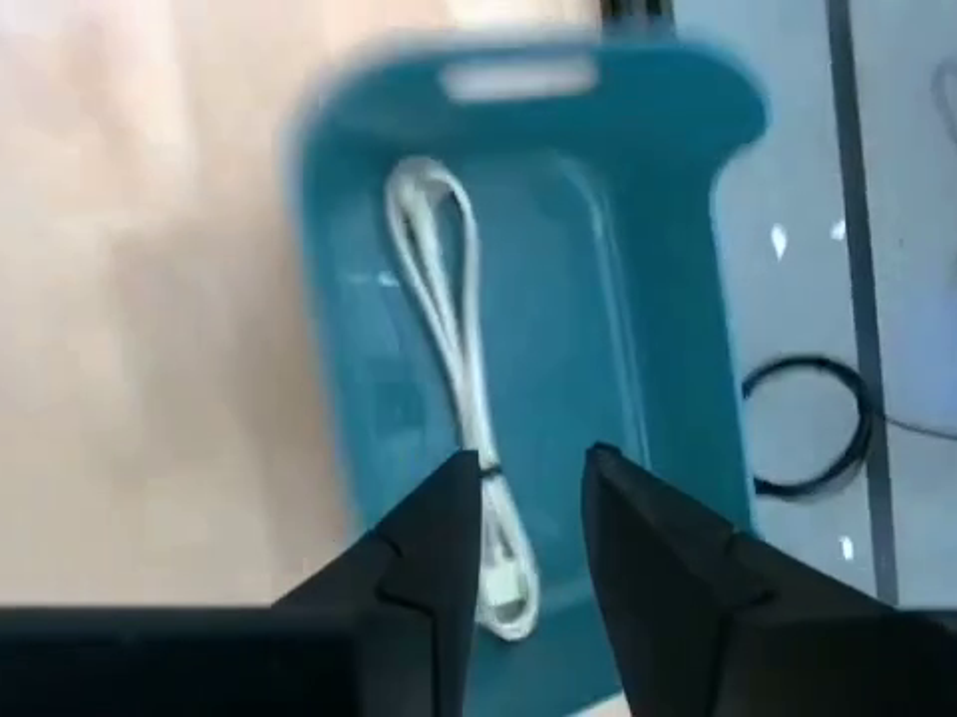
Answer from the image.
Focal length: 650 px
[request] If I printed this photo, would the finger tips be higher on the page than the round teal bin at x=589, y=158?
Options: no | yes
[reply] no
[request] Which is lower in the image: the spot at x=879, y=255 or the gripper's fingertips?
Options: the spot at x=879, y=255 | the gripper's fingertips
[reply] the gripper's fingertips
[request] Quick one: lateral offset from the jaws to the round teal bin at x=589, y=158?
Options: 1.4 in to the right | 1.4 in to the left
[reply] 1.4 in to the right
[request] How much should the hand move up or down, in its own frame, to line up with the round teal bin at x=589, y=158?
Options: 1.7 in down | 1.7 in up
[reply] 1.7 in up
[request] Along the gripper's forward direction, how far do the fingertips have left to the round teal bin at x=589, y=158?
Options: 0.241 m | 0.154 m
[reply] 0.154 m
